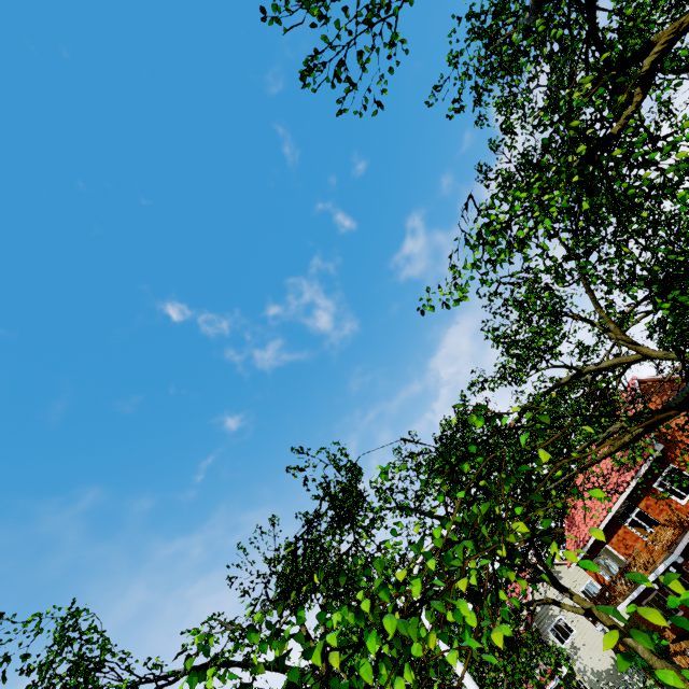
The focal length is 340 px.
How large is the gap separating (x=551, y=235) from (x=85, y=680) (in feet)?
50.1

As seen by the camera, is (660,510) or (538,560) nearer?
(538,560)

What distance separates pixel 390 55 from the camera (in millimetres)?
6258

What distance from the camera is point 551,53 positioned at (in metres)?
9.98

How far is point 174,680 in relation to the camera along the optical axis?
33.0 feet

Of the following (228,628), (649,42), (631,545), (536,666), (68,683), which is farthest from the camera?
(631,545)

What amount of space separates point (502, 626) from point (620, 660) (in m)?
1.92

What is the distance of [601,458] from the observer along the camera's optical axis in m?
2.93

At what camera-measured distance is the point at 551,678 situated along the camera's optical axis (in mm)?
27078

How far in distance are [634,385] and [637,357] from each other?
1312cm

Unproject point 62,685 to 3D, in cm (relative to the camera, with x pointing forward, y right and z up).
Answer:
(866, -708, -857)

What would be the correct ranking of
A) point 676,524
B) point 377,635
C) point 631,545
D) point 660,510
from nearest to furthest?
point 377,635 < point 676,524 < point 660,510 < point 631,545

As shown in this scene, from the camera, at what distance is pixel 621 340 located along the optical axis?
500 inches

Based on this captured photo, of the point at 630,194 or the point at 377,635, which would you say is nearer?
the point at 377,635

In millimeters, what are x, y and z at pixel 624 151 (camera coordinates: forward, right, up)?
(5289, 4306, 2967)

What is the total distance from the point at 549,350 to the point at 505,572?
38.2 ft

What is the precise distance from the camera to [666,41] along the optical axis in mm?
4391

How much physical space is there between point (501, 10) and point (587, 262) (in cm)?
746

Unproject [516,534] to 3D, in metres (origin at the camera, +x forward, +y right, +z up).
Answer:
(3.92, 1.96, -2.16)

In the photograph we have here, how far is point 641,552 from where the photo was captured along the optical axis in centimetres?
1834

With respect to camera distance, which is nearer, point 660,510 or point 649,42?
point 649,42

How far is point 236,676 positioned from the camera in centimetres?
246

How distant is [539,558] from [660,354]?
10.2 m
